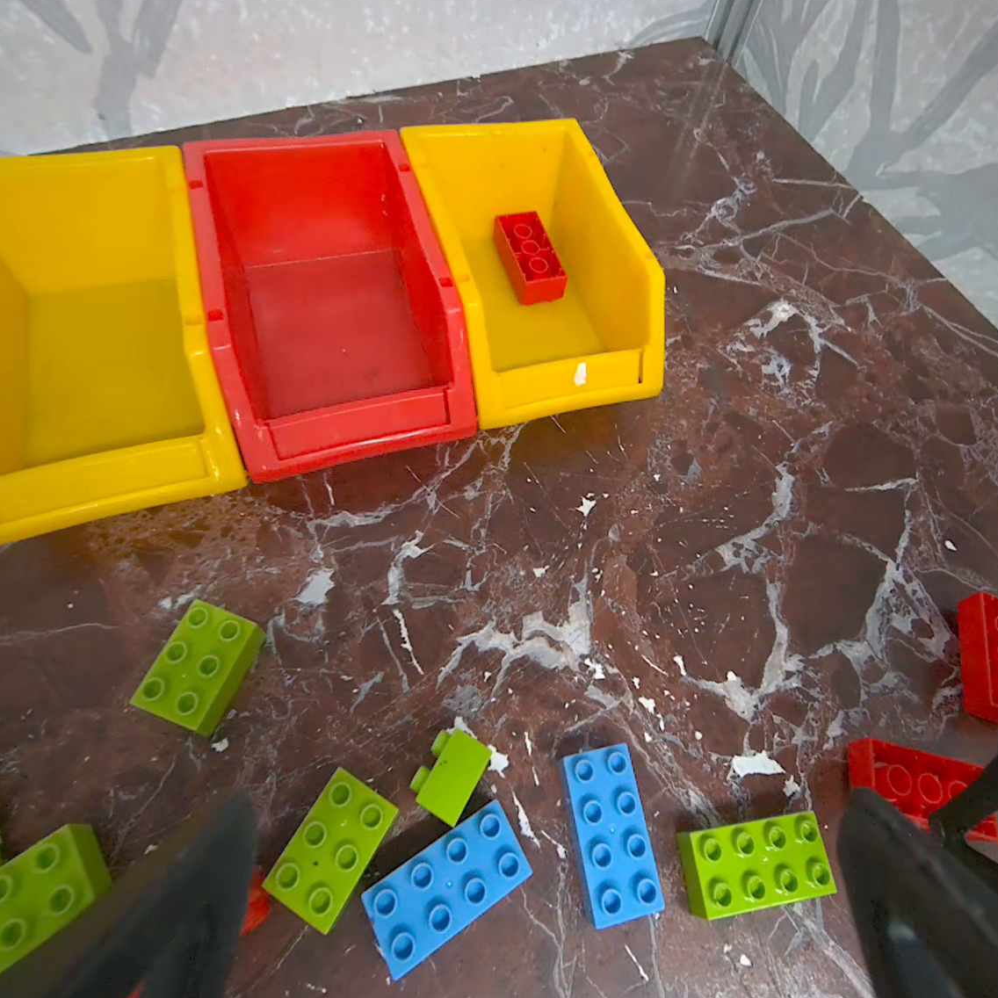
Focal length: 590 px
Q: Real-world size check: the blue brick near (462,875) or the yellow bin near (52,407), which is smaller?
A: blue brick
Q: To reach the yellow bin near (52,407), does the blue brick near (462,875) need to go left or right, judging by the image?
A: left
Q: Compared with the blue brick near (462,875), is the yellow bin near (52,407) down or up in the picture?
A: up
